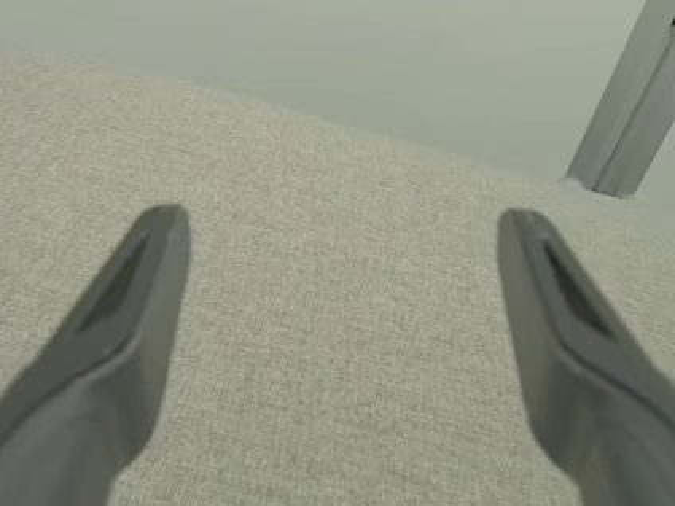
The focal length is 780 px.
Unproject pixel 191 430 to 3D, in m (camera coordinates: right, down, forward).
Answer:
(-0.046, 0.056, 0.249)

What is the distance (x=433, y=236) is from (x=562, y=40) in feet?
1.41

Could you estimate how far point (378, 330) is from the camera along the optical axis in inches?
12.10

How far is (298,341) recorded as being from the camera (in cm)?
29.1

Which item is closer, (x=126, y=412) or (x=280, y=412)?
(x=126, y=412)

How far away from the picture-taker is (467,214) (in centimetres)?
40.6

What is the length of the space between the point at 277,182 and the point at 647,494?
322 millimetres

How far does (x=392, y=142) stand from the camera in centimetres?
45.9

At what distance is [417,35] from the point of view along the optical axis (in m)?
0.73

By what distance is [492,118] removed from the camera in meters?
0.77

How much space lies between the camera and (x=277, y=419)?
0.857ft

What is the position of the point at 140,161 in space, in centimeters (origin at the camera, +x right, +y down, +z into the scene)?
(-9.5, -4.4, 37.0)

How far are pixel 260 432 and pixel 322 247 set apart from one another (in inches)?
4.28

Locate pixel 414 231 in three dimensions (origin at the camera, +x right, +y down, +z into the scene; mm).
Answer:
(37, -11, 372)

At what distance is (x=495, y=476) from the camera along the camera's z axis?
0.26 m

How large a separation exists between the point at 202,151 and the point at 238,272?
0.10m

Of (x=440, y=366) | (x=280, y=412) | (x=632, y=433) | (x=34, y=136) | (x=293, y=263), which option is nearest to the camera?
(x=632, y=433)

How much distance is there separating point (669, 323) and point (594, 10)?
437mm

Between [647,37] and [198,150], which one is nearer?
[198,150]

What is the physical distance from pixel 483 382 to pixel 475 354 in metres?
0.01

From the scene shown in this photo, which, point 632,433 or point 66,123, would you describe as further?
point 66,123

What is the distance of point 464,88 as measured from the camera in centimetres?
75.8

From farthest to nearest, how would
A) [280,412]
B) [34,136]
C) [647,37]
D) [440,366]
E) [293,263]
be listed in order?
1. [647,37]
2. [34,136]
3. [293,263]
4. [440,366]
5. [280,412]
